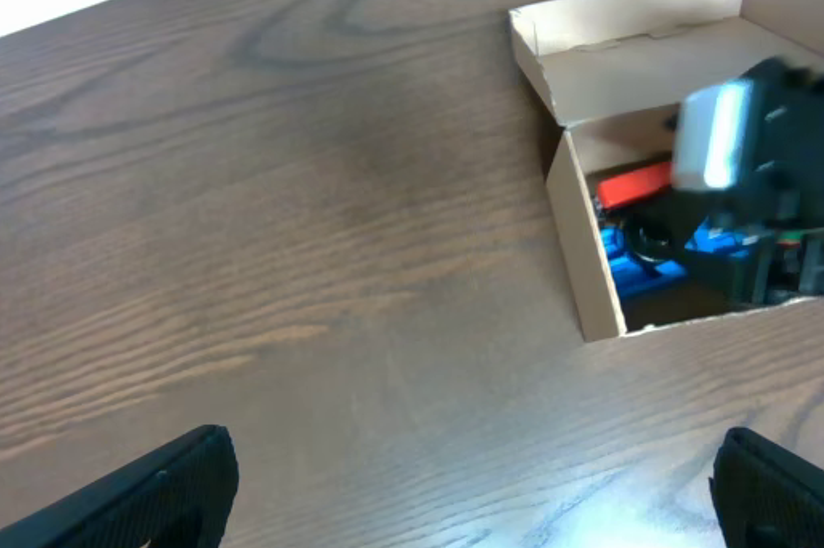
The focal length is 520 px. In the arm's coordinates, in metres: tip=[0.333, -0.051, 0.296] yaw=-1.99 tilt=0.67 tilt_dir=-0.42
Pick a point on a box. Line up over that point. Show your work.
Box: pixel (621, 47)
Going straight down, the gripper lands at: (468, 401)
Offset right in the picture ≈ 0.122 m
Offset up in the picture ≈ 0.280 m
Picture right, in the arm's axes = (cos(yaw), sin(yaw)) = (cos(-1.99), sin(-1.99)) = (-0.407, -0.913)
Picture up, in the arm's axes = (-sin(yaw), cos(yaw)) = (0.913, -0.407)
Move = offset right × picture right + offset up × picture up = 0.122 × (-0.407, -0.913) + 0.280 × (0.913, -0.407) = (0.206, -0.225) m
Target = tip + move = (0.333, -0.051) + (0.206, -0.225) = (0.539, -0.276) m
Length of the move = √(0.206² + (-0.225)²) = 0.305 m
Already lined up (within 0.02 m)? 0.305 ≥ 0.02, so no
